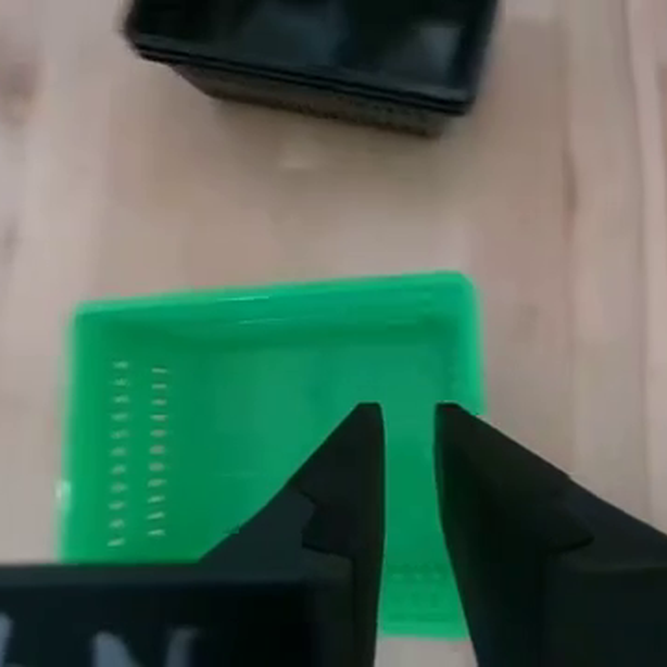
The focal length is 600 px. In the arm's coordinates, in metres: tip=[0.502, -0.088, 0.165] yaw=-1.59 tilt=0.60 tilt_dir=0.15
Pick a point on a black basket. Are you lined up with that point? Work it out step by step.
Black basket: pixel (377, 84)
Going straight down, the gripper lands at: (421, 457)
Gap right in the picture ≈ -0.015 m
Gap up in the picture ≈ 0.149 m
Picture right, in the arm's axes = (cos(yaw), sin(yaw)) = (cos(-1.59), sin(-1.59)) = (-0.019, -1.000)
Picture up, in the arm's axes = (-sin(yaw), cos(yaw)) = (1.000, -0.019)
Move = gap right · picture right + gap up · picture up = -0.015 · (-0.019, -1.000) + 0.149 · (1.000, -0.019) = (0.149, 0.012) m
New position = tip + move = (0.502, -0.088) + (0.149, 0.012) = (0.651, -0.076) m
Distance to move = √(0.149² + 0.012²) = 0.149 m
Lined up (within 0.02 m)? 0.149 ≥ 0.02, so no
